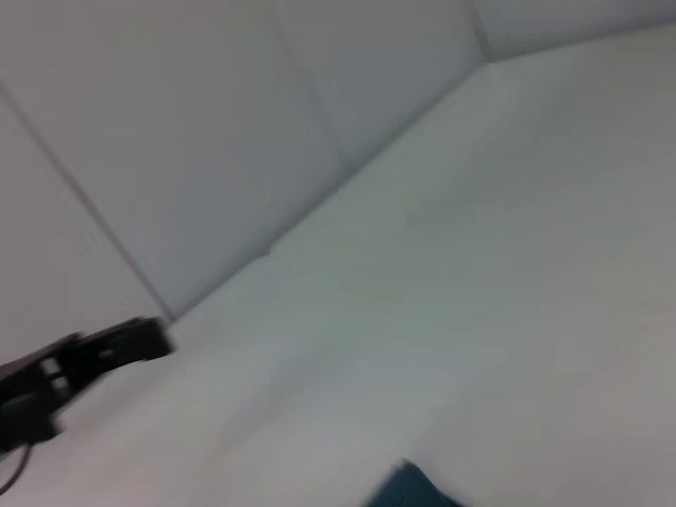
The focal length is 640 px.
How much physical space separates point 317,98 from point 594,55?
0.427 metres

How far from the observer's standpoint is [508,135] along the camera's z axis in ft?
2.853

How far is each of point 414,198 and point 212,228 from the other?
0.964 feet

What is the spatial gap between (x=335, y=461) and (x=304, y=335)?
0.202m

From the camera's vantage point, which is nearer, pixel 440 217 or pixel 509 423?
pixel 509 423

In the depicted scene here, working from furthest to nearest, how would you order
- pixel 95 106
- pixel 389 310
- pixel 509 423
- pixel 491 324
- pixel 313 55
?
pixel 313 55, pixel 95 106, pixel 389 310, pixel 491 324, pixel 509 423

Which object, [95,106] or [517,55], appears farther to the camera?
[517,55]

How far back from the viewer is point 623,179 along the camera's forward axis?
63.7cm

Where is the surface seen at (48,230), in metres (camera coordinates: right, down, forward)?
(-0.362, -0.030, 0.788)

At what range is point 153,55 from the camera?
2.770ft

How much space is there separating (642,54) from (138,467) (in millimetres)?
823

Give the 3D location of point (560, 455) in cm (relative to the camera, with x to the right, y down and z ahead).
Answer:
(13.2, 12.2, 39.4)

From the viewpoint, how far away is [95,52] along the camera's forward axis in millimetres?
798

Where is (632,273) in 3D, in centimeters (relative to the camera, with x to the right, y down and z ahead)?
(22.6, 1.4, 50.9)

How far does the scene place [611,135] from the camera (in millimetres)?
728

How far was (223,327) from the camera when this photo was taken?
2.560ft

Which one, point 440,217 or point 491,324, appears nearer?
point 491,324

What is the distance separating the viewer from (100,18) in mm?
798

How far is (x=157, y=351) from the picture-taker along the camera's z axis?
0.449m

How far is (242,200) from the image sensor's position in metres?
0.945

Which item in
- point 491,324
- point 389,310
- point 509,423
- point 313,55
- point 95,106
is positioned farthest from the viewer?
point 313,55

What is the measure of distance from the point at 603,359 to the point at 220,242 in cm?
60.9

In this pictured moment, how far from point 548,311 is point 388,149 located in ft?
1.968
